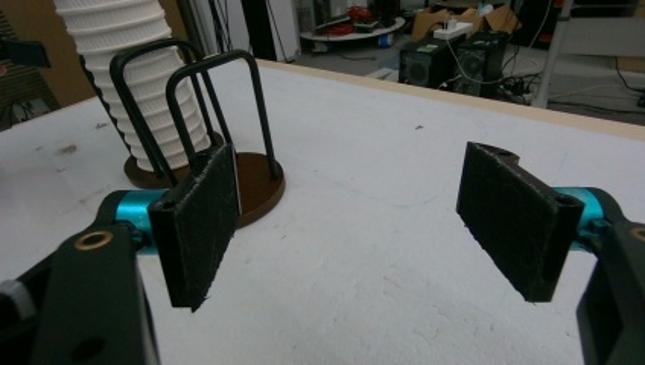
Can you tell how far pixel column 571, row 288 is from the camera, in cm? Format: JSON
=> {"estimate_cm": 19.5}
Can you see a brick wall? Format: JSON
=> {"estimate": false}
What distance separates the brown two-place cup holder from the camera, in cm? Format: JSON
=> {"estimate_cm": 29.5}
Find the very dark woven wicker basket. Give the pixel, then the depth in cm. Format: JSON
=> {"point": null, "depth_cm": null}
